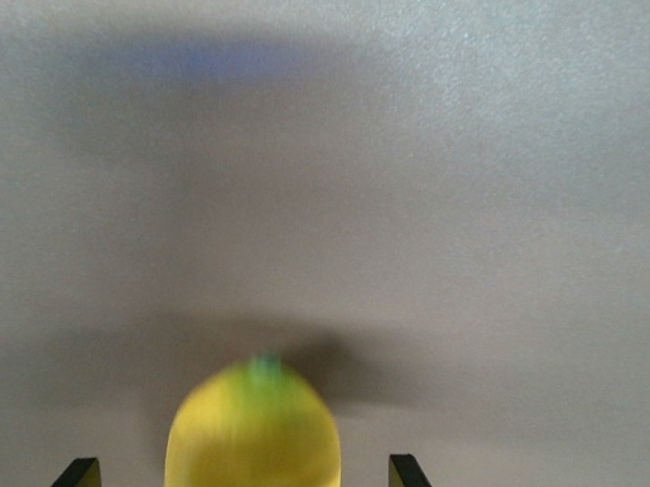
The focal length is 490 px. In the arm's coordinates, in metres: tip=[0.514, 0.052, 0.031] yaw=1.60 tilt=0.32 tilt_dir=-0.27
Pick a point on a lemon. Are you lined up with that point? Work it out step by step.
Lemon: at (251, 475)
Where the gripper would land: (246, 462)
Offset right in the image ≈ 0.005 m
Offset up in the image ≈ 0.015 m, ignoring height (the point only appears below the landing spot because of the viewpoint)
Image right, in the arm's axes = (cos(yaw), sin(yaw)) = (cos(1.60), sin(1.60)) = (-0.029, 1.000)
Image up, in the arm's axes = (-sin(yaw), cos(yaw)) = (-1.000, -0.029)
Move = offset right × image right + offset up × image up = 0.005 × (-0.029, 1.000) + 0.015 × (-1.000, -0.029) = (-0.015, 0.005) m
Target = tip + move = (0.514, 0.052) + (-0.015, 0.005) = (0.499, 0.057) m
Distance to move = √((-0.015)² + 0.005²) = 0.016 m
Lined up (within 0.02 m)? 0.016 < 0.02, so yes
